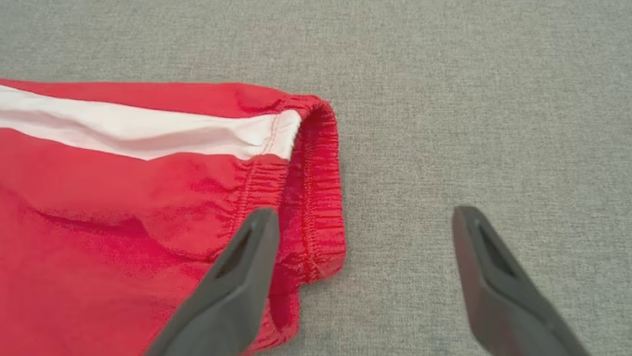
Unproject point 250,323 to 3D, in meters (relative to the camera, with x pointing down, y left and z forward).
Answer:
(0.029, 0.013, 0.088)

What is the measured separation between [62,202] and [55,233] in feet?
0.072

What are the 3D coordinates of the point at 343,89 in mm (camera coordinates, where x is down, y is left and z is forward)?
(-53, -17, 264)

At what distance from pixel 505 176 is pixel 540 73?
0.266 feet

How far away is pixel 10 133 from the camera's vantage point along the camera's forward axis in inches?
9.05

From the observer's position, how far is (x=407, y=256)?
0.695 feet

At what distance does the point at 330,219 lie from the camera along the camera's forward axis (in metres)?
0.193

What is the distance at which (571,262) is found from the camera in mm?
206

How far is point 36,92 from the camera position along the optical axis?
24.2cm

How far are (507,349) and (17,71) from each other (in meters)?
0.326

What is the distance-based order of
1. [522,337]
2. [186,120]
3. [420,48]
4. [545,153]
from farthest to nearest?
1. [420,48]
2. [545,153]
3. [186,120]
4. [522,337]

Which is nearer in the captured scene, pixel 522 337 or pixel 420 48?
pixel 522 337

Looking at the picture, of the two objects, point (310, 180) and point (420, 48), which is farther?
point (420, 48)

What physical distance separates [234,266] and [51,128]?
185mm

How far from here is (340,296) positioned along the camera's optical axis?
0.206m

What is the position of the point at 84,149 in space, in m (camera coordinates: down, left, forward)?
(-0.014, 0.111, 0.219)

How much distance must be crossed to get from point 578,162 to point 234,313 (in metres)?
0.219

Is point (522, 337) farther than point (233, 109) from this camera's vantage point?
No

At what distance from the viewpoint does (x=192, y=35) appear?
0.974ft

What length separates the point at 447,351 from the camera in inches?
7.57

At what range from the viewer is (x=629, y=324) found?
0.191m

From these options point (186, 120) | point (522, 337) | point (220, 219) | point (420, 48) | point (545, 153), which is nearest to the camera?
point (522, 337)

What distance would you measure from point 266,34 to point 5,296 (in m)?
0.203
